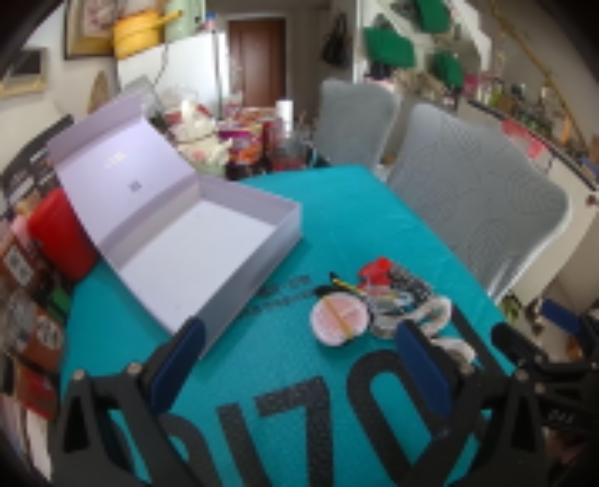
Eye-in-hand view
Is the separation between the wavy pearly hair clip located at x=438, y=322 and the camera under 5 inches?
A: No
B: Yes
A
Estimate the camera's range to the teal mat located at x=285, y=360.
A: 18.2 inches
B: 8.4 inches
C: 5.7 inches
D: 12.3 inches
B
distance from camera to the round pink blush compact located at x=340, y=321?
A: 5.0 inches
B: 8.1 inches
B
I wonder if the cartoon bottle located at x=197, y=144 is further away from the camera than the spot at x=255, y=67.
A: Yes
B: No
B
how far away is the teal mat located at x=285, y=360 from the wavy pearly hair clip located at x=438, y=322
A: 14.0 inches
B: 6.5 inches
B
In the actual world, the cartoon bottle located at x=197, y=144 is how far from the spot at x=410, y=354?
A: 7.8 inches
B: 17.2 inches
B
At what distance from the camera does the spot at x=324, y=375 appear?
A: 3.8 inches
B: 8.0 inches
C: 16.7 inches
B
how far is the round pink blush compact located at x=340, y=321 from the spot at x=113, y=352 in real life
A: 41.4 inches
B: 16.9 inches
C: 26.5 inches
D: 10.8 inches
D
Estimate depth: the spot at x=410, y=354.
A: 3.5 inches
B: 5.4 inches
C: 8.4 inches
A
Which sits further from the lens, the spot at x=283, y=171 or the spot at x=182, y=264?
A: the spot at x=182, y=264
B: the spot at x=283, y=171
B
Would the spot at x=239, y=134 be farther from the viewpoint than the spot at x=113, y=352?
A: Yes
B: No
A
